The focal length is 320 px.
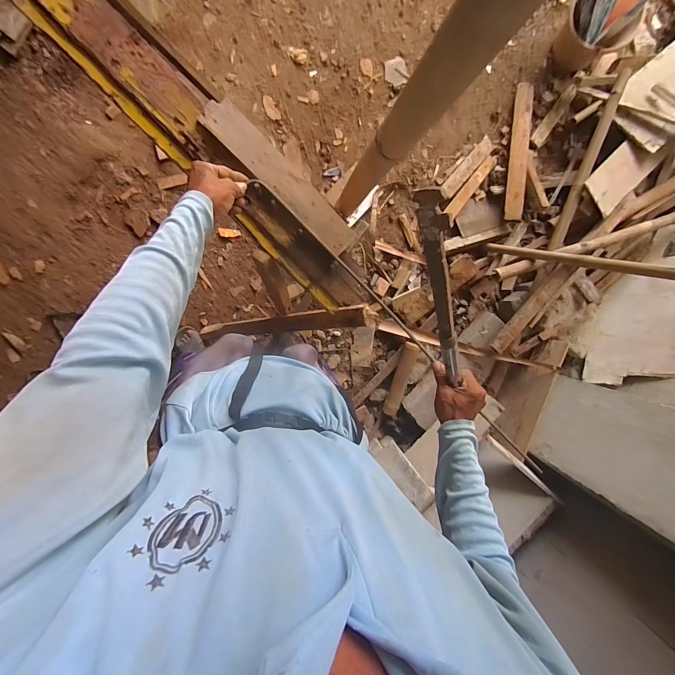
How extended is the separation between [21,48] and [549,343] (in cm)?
222.4

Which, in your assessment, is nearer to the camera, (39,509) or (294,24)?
(39,509)

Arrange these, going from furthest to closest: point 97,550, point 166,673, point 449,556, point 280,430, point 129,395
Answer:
point 280,430, point 449,556, point 129,395, point 97,550, point 166,673

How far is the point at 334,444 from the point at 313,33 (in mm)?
1604

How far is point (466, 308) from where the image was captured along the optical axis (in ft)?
4.854

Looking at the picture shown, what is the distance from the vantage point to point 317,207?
1.941ft

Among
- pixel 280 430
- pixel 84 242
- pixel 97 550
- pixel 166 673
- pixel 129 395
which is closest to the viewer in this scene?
pixel 166 673

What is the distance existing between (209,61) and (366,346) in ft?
4.233

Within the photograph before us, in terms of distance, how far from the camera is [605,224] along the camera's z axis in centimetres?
134.9

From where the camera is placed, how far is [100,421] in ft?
0.797

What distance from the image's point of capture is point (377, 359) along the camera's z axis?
1476mm

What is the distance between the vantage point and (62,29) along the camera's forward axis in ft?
1.690

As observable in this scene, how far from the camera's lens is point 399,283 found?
141.4 cm

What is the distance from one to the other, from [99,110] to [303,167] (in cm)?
76.3

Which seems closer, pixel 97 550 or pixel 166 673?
pixel 166 673

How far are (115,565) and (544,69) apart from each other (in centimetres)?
208.3

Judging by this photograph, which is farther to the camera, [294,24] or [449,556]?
[294,24]

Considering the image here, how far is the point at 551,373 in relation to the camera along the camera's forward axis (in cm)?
127.5

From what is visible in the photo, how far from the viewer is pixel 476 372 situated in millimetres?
1403

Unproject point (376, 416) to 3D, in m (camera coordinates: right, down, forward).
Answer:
(0.189, 0.381, 1.524)

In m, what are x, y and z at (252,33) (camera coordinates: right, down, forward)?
(-0.330, -1.183, 1.233)

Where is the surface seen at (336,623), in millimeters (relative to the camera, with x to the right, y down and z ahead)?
(0, 152, 168)

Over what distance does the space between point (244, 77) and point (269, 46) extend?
158mm
